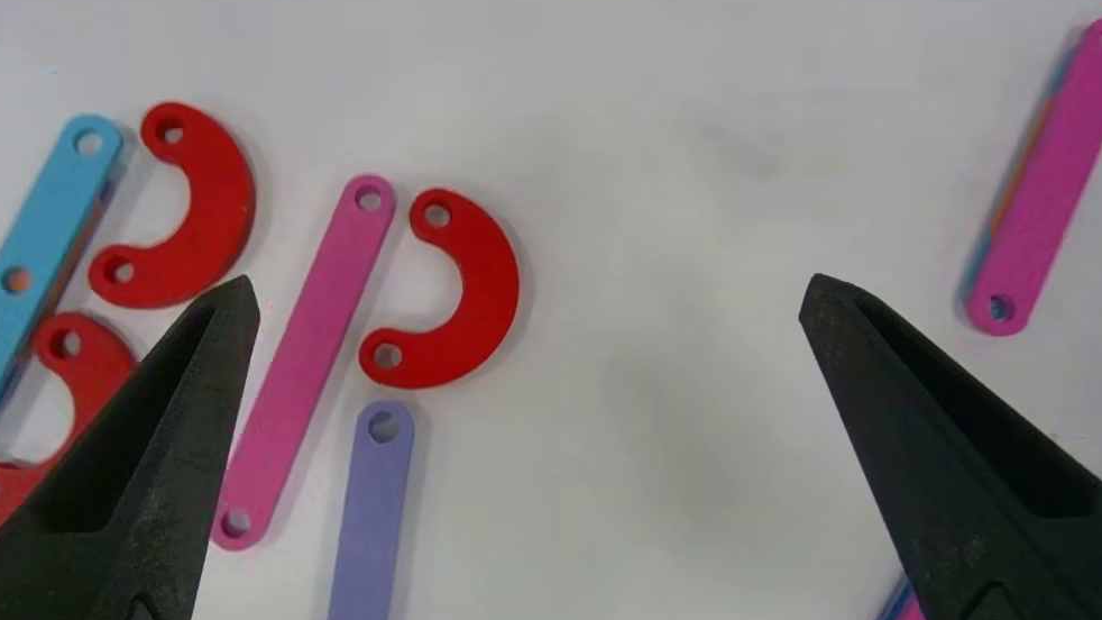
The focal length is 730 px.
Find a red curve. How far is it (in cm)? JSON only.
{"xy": [490, 292], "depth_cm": 24.2}
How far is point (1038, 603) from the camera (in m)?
0.073
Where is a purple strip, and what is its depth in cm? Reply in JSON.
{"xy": [366, 544], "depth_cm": 22.4}
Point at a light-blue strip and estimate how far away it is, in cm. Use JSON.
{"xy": [12, 291], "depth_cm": 23.2}
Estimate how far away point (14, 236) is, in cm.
23.2
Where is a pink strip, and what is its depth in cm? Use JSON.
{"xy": [310, 363], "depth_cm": 23.4}
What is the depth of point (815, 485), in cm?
23.7
